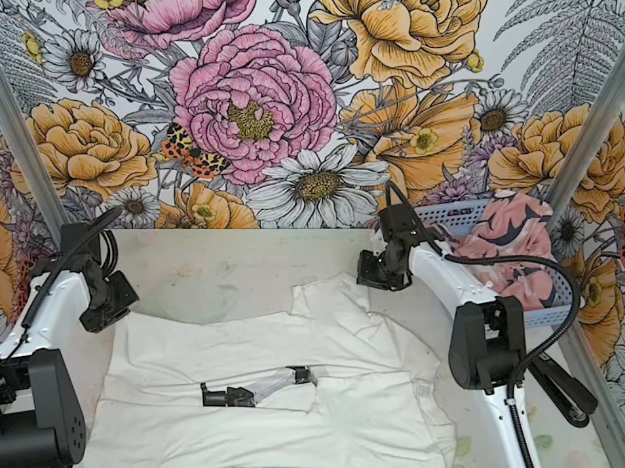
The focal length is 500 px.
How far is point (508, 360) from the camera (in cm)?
71.0
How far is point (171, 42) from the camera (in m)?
0.919
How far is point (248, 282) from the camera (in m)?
1.142
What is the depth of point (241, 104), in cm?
101.6
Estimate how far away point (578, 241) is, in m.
1.130
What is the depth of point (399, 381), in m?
0.970
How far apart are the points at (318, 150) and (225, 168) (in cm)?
21.6
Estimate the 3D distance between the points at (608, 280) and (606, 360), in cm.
16.6
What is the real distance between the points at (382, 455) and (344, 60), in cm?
73.2
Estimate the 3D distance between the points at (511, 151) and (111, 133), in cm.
87.3
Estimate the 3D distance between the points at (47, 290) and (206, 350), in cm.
45.6
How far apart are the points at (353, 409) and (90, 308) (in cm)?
50.5
